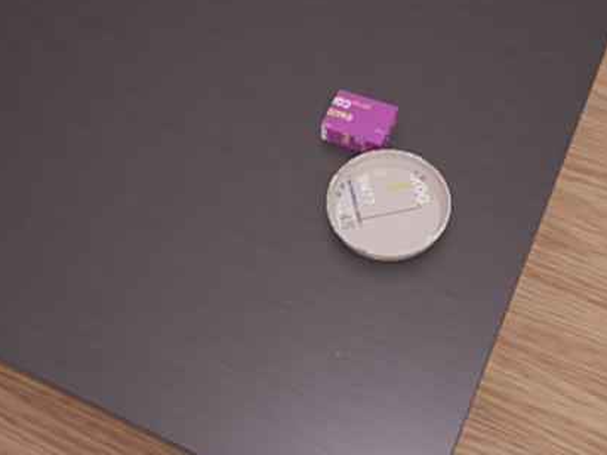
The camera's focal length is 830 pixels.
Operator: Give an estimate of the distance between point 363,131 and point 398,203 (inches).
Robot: 3.7
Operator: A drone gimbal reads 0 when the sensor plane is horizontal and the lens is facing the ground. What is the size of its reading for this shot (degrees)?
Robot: 29
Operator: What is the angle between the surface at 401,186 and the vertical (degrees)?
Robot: 90
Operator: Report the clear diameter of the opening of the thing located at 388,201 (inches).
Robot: 5.1
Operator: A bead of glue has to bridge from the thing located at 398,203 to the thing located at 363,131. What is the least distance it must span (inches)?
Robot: 0.3
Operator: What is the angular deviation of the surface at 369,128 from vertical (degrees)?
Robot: 90
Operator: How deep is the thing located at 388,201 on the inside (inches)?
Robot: 1.0
